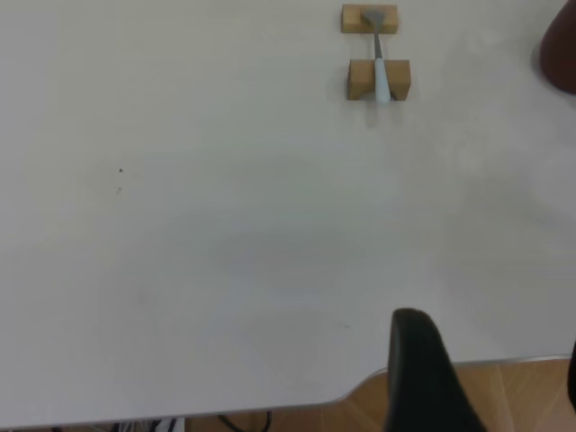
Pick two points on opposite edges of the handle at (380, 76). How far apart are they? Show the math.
True size ≈ 4.9 cm
Endpoints: (378, 58), (384, 104)
Size in pixels = √((384 - 378)² + (104 - 58)²) = 46 px
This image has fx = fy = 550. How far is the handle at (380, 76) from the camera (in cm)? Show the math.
Depth = focal length × true size / size in pixels = 550 × 4.9 / 46 = 58.6 cm
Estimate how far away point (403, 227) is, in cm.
51.6
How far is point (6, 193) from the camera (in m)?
0.531
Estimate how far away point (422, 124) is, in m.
0.566
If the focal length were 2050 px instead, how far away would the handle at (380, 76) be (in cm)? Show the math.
Depth = focal length × true size / size in pixels = 2050 × 4.9 / 46 = 218.4 cm
